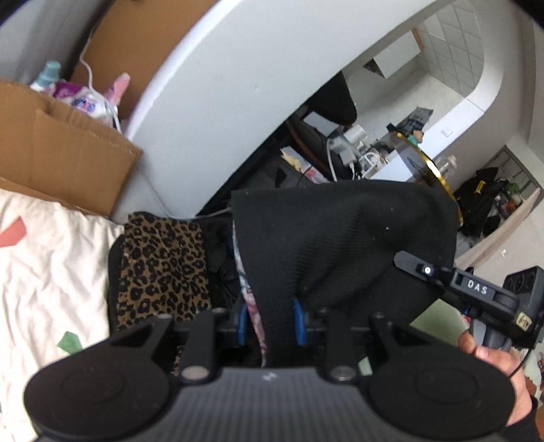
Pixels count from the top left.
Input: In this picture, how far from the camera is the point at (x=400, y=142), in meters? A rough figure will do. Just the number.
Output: 0.93
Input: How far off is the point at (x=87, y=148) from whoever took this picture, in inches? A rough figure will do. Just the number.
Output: 13
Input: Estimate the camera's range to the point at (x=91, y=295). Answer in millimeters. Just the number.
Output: 362
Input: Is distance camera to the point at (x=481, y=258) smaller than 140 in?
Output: Yes
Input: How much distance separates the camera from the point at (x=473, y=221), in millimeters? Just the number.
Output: 1786
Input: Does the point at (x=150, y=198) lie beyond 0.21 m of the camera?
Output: Yes
